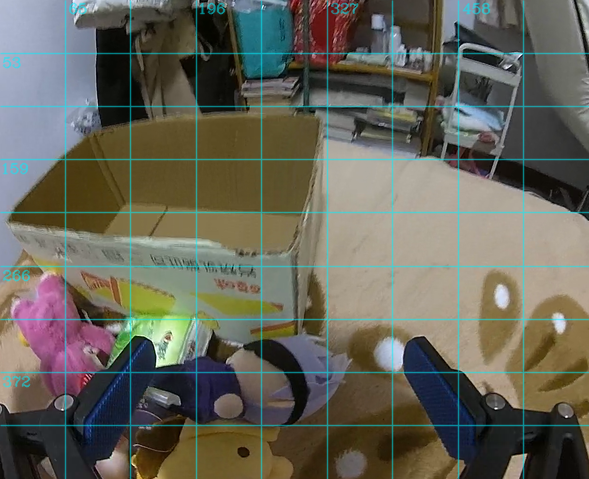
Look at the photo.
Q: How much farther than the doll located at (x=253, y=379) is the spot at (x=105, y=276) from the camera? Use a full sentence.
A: The additional distance from the camera to the spot at (x=105, y=276), beyond the doll located at (x=253, y=379), is 4.0cm.
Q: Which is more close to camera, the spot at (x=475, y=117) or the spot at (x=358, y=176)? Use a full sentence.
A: The spot at (x=475, y=117) and the spot at (x=358, y=176) differ in depth, and the closer of them is the spot at (x=358, y=176).
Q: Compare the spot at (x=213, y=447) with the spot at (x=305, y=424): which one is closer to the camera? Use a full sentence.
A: Depth-wise, of the spot at (x=213, y=447) and the spot at (x=305, y=424), the nearer is the spot at (x=213, y=447).
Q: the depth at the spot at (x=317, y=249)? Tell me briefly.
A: The camera is separated from the spot at (x=317, y=249) by 27.5cm.
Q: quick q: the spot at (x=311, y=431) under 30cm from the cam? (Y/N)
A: Y
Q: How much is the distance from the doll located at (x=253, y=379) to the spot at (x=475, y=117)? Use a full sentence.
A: The vector from the doll located at (x=253, y=379) to the spot at (x=475, y=117) has a length of 90.8cm.
